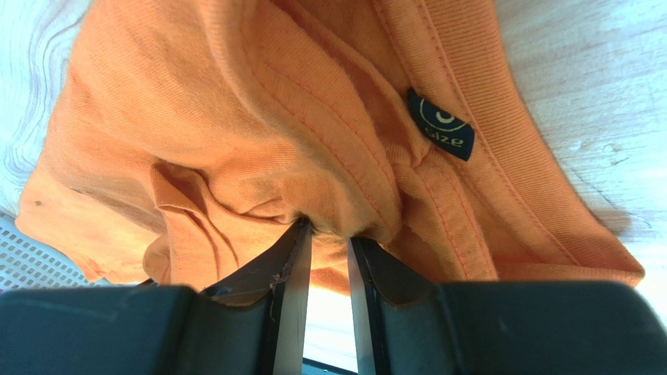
**Question:** How far from the camera would you say the orange cloth at (232, 128) is in cm? Answer in JSON.
**Answer:** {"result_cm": 10.5}

**Question:** Please estimate the real-world length of the small dark label at (445, 129), taking its longest visible dimension. Report lengths in cm. Answer in JSON.
**Answer:** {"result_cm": 2.0}

**Question:** Find the depth of the small dark label at (445, 129). Report lengths in cm. Answer in JSON.
**Answer:** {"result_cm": 8.9}

